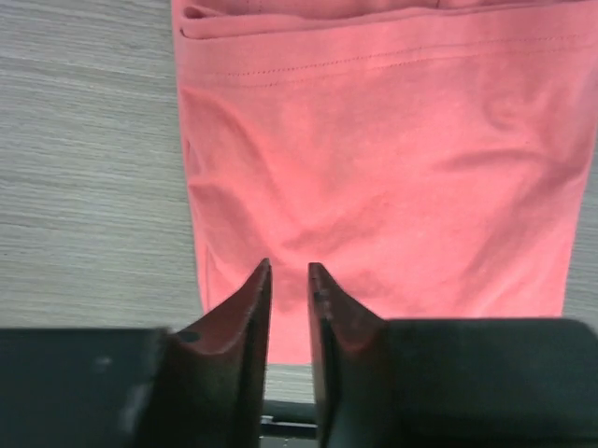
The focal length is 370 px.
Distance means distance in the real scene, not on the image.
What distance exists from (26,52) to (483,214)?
281mm

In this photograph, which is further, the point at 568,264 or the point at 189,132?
the point at 568,264

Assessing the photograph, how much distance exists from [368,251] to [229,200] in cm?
9.0

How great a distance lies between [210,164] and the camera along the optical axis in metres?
0.21

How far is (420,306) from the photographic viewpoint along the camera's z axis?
0.797 ft

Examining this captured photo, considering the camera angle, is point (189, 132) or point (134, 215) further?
point (134, 215)

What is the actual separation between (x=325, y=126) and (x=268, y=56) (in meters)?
0.05

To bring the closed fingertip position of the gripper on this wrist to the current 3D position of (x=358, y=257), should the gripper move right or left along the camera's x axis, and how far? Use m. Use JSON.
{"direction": "right", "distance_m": 0.039}

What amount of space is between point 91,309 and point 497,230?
11.09 inches

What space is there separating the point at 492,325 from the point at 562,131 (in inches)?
9.11

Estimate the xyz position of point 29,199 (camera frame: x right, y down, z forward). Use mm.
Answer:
(-171, -17, 230)

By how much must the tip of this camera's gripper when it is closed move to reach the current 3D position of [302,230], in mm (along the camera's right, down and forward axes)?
(5, -16, 73)

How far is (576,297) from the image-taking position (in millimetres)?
274

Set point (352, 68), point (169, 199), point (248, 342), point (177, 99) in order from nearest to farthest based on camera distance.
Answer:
point (248, 342), point (352, 68), point (177, 99), point (169, 199)

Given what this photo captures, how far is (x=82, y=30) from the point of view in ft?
0.65

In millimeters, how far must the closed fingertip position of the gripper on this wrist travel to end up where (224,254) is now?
87

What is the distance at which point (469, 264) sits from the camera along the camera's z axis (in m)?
0.23

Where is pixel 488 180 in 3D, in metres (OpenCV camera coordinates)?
(0.115, -0.028, 0.222)

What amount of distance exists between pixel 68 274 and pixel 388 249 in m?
0.21

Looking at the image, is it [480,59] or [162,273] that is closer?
[480,59]

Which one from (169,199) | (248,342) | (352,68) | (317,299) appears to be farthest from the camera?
(169,199)

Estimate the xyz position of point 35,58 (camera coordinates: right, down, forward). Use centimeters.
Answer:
(-14.7, -9.3, 20.2)

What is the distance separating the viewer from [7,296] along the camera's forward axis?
25.3 centimetres

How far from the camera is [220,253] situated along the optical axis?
22.5 centimetres

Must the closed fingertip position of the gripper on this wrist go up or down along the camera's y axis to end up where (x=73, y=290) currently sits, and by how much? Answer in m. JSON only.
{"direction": "down", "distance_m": 0.027}

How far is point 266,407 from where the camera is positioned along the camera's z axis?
0.30 m

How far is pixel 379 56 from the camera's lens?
7.48 inches
